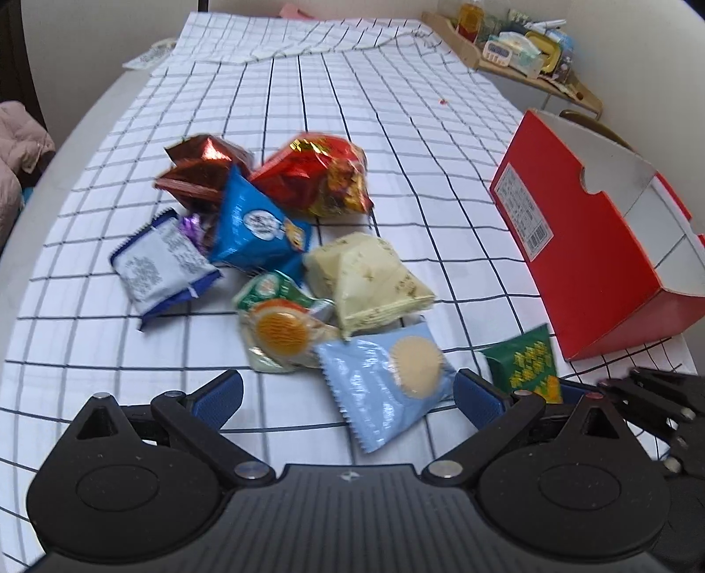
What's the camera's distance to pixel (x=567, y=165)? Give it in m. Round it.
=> 0.21 metres.
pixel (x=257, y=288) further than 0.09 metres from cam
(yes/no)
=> Yes.
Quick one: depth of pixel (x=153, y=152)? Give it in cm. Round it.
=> 29 centimetres.
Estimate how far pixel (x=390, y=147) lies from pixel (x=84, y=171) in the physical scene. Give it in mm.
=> 363 millimetres.
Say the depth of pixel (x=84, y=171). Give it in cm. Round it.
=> 27 centimetres.
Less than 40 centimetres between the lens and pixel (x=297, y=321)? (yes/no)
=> Yes.
